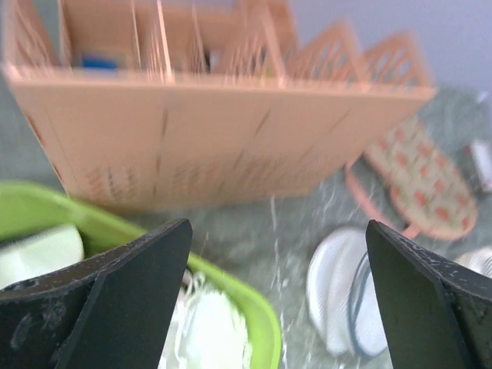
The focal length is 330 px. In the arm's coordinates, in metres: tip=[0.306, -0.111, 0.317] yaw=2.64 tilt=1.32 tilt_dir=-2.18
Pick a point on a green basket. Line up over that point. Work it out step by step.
Green basket: at (14, 209)
Where the gripper would land: (192, 286)
Offset right in the picture ~ -0.188 m
Offset up in the picture ~ 0.067 m
Picture right, in the arm's axes = (cos(yaw), sin(yaw)) = (cos(2.64), sin(2.64)) = (-0.877, 0.481)
Picture up, in the arm's axes = (-sin(yaw), cos(yaw)) = (-0.481, -0.877)
Move = offset right * picture right + offset up * picture up = -0.188 * (-0.877, 0.481) + 0.067 * (-0.481, -0.877) = (0.133, -0.149) m
Target = tip + move = (0.306, -0.111) + (0.133, -0.149) = (0.439, -0.260) m
Distance to move = sqrt(0.133**2 + (-0.149)**2) = 0.200 m
Lined up to begin with (within 0.02 m)? 0.200 >= 0.02, so no
